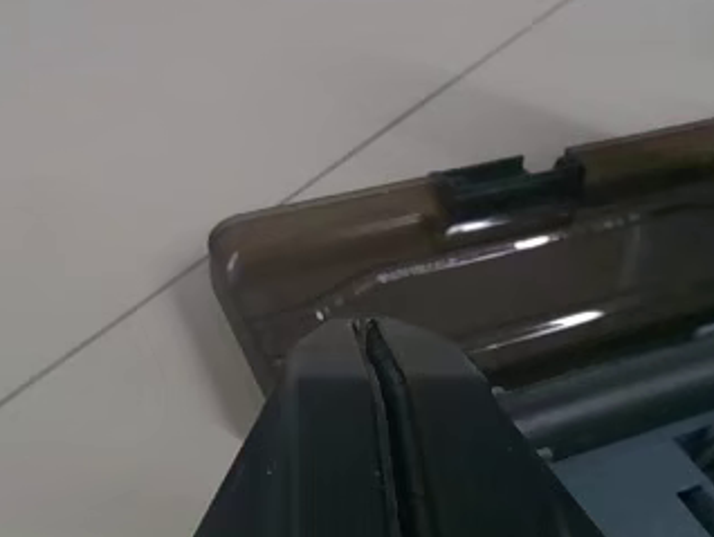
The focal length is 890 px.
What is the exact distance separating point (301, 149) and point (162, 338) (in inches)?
3.98

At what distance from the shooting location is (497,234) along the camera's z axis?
27.3 cm

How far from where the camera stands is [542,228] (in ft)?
0.906

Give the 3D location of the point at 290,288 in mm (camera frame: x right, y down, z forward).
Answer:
(-19, 6, 246)

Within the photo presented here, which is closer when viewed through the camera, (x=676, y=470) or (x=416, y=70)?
(x=676, y=470)

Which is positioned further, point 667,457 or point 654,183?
point 654,183

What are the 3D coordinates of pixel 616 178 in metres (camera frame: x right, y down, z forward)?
(0.082, -0.029, 0.290)

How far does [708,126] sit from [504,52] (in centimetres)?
9.6

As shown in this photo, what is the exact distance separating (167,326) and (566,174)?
135mm

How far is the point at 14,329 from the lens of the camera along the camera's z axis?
23.1cm

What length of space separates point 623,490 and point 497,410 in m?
0.123

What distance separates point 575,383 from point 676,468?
2.7 centimetres

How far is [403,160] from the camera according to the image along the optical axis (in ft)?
1.002

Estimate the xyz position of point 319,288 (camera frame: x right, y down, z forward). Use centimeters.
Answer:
(-1.1, 0.6, 24.8)

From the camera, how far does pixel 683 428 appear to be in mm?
199

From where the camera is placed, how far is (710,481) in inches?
7.40

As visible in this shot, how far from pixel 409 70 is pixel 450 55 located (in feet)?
0.076

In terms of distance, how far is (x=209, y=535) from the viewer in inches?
2.65

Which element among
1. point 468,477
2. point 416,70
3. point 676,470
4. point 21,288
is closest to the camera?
point 468,477

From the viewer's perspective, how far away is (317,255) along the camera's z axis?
0.253 metres

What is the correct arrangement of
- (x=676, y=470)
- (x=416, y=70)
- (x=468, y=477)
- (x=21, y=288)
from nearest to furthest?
(x=468, y=477) < (x=676, y=470) < (x=21, y=288) < (x=416, y=70)

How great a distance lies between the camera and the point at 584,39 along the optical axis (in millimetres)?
389

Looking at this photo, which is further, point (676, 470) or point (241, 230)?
point (241, 230)
